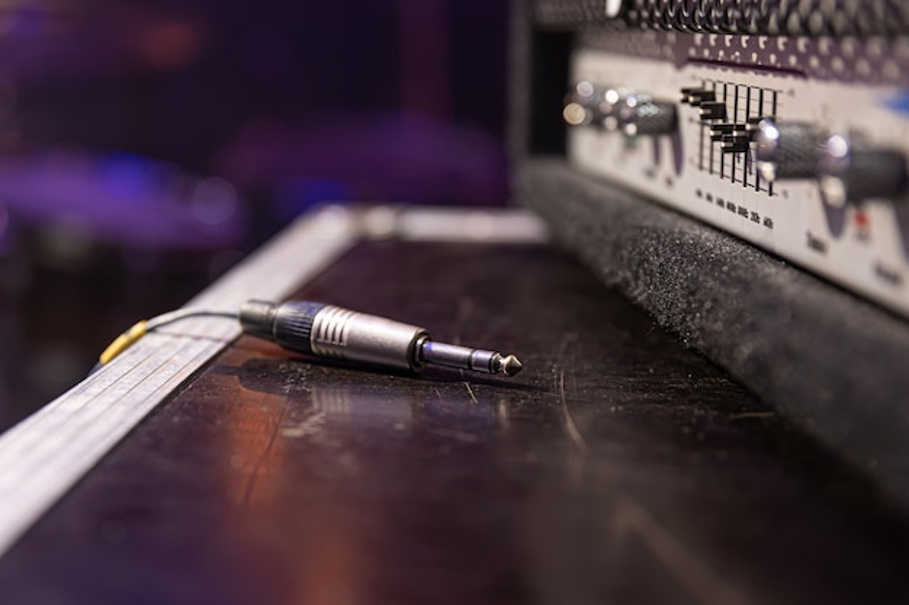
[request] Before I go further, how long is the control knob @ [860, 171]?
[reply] about 2.1 centimeters
